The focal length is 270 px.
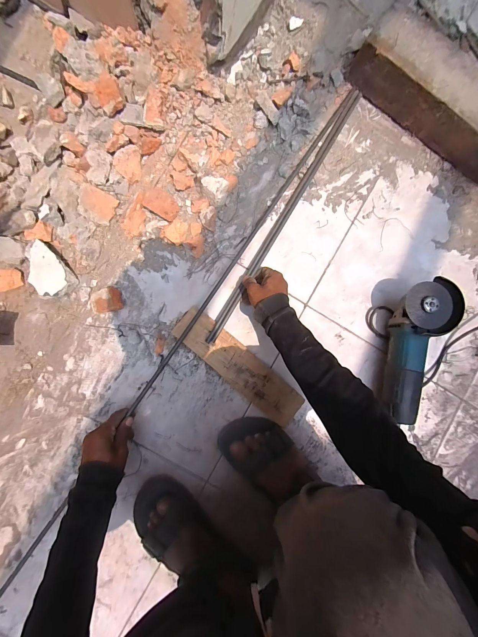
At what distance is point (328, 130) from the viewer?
1.856ft

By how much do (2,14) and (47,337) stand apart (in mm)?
672

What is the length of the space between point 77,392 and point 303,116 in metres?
0.707

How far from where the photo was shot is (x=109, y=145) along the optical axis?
51.2 centimetres

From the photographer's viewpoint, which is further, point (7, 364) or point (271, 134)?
point (271, 134)

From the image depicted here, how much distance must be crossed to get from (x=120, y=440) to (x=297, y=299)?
1.350ft

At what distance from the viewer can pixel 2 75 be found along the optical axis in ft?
1.814

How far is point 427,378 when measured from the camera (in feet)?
1.846

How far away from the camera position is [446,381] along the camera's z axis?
0.576 meters

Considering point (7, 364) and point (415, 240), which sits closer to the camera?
point (7, 364)

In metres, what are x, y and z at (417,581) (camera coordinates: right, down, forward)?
(0.096, 0.141, 0.145)

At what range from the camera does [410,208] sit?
58.4 centimetres

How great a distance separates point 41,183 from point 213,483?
2.220ft

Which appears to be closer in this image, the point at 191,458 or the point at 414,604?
the point at 414,604

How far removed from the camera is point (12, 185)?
54.1cm

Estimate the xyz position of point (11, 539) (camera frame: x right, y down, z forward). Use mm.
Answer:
(-409, 397, 487)

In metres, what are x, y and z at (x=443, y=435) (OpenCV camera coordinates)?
(0.431, 0.248, 0.573)

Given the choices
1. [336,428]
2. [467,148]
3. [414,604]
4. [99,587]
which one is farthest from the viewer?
[467,148]

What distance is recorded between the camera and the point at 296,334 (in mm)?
423

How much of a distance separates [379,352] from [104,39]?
32.79 inches

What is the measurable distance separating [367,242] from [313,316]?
0.195 meters

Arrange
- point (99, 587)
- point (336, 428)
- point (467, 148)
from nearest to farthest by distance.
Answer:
point (336, 428) < point (99, 587) < point (467, 148)

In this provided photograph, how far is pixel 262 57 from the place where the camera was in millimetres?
540
